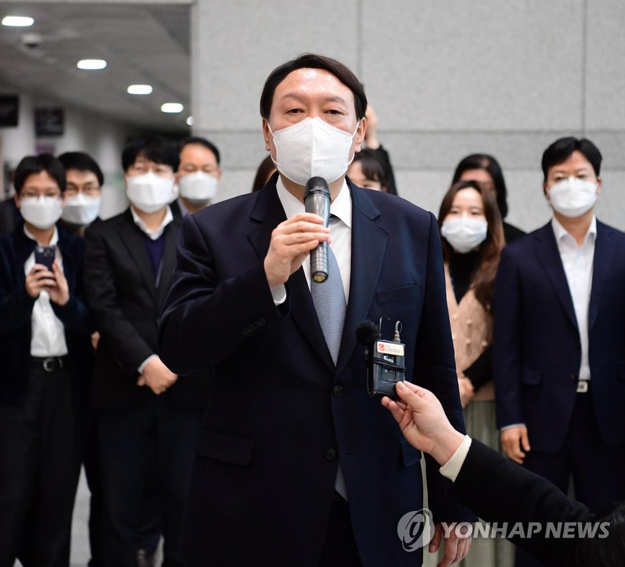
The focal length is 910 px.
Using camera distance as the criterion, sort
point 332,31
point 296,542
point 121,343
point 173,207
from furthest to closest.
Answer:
point 332,31
point 173,207
point 121,343
point 296,542

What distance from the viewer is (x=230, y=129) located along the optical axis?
540 centimetres

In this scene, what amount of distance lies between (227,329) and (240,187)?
3723mm

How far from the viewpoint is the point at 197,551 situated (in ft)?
6.37

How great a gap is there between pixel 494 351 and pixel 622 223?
222 centimetres

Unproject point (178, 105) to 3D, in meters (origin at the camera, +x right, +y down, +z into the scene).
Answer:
(-1.79, -2.37, 12.08)

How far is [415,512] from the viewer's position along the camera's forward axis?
2.01 m

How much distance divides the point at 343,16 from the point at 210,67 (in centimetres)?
85

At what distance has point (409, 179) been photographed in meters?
5.42

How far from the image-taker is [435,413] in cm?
176

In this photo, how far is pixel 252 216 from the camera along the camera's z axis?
77.5 inches

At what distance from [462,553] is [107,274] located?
87.2 inches

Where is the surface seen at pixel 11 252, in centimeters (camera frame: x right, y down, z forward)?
(-124, -13, 372)

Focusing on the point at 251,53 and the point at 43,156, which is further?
the point at 251,53

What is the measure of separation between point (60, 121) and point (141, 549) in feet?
31.4

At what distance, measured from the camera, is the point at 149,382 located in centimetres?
368

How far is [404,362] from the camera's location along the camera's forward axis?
191 cm

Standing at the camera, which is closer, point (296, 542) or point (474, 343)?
point (296, 542)

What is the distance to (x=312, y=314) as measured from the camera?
1.87 m

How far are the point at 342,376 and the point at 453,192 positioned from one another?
7.26 ft

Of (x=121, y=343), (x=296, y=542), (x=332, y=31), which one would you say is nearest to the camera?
(x=296, y=542)

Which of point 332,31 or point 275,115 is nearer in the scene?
point 275,115

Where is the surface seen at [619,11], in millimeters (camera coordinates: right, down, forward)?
(1818, -1610, 5371)
